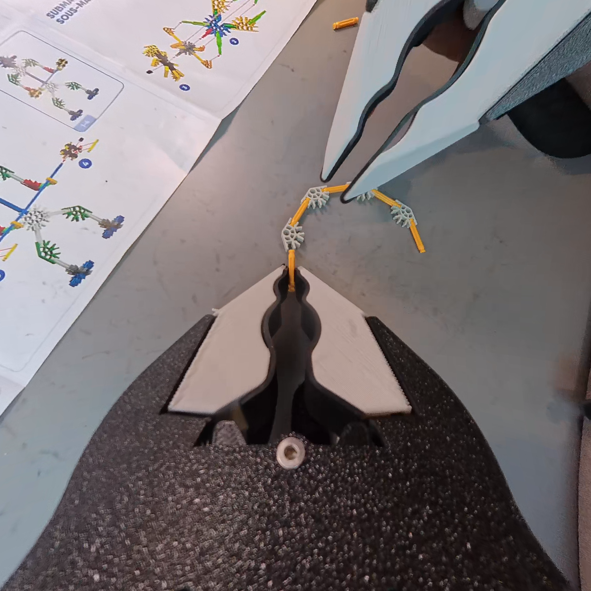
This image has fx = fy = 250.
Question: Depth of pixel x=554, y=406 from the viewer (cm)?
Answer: That's 16.5 centimeters.

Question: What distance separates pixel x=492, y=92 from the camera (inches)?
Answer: Close to 4.0 inches.

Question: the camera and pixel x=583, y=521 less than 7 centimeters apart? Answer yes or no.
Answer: no

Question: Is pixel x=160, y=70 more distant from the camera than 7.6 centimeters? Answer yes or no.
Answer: yes

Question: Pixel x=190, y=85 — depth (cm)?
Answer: 17.5 centimeters or so.

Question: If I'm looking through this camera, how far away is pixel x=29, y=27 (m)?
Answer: The depth is 0.163 meters.

